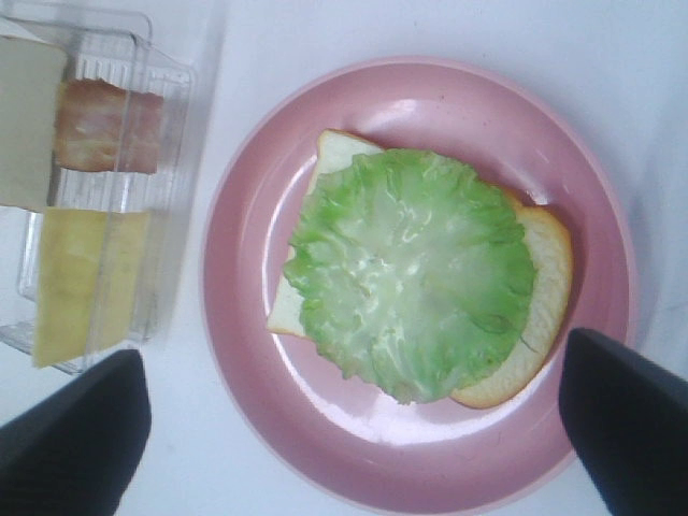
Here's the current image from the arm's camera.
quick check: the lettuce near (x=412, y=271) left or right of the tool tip Easy: right.
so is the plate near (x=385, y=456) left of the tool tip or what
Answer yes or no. No
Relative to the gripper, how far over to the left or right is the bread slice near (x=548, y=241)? From here, 8.6cm to the right.
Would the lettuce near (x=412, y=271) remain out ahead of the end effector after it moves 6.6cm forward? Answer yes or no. Yes
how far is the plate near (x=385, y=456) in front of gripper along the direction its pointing The plate near (x=385, y=456) is 11.5cm ahead.
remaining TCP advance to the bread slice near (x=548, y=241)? 10.4cm.
